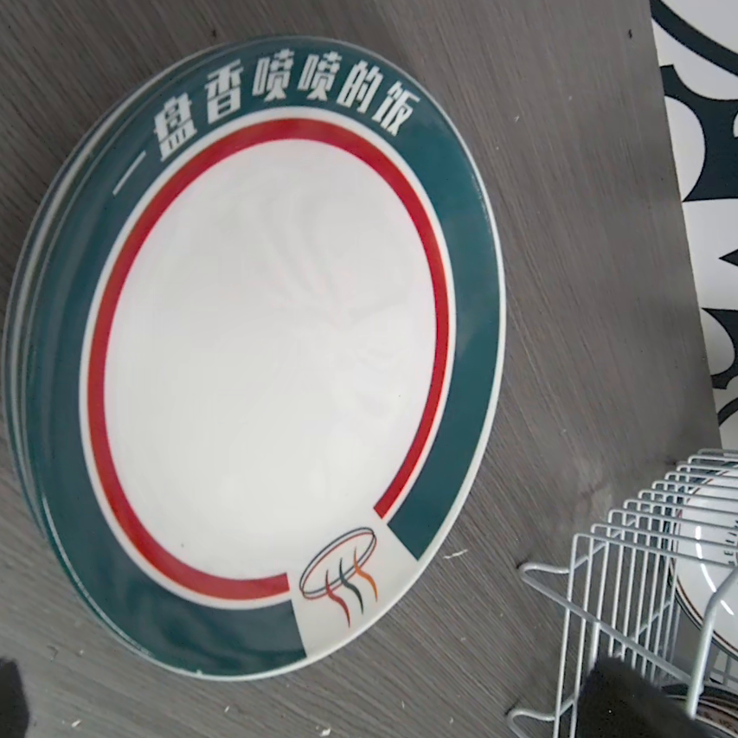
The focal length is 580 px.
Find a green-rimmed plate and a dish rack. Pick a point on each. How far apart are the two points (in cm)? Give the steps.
Green-rimmed plate: at (253, 363), depth ≈ 20.0 cm
Dish rack: at (611, 591), depth ≈ 49.9 cm
Gap in the image plane ≈ 34.1 cm
Depth gap = 49.9 - 20.0 = 29.9 cm
Straight-line distance = sqrt(gap in the image plane^2 + depth gap^2) = sqrt(34.1^2 + 29.9^2) = 45.4 cm
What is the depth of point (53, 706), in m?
0.20
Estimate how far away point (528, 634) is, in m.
0.42
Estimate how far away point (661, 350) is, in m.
0.48
